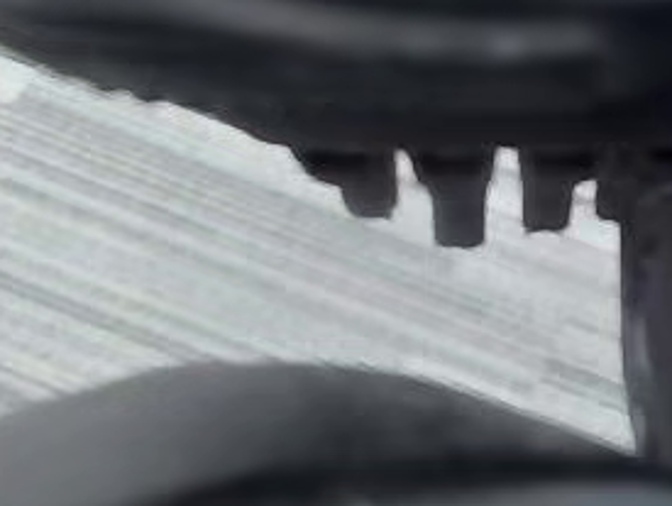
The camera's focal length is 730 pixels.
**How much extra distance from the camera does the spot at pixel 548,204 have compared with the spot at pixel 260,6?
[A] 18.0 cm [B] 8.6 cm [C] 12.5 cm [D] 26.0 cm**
B

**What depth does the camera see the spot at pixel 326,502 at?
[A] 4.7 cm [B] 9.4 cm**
B

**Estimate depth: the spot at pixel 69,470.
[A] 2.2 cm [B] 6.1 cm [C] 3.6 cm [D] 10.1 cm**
D

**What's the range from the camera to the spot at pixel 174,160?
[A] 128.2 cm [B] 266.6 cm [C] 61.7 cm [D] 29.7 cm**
C

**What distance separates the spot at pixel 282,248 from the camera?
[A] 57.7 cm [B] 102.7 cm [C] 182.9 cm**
A

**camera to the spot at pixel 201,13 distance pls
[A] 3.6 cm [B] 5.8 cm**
B

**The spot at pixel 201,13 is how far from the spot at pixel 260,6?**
0.5 cm.

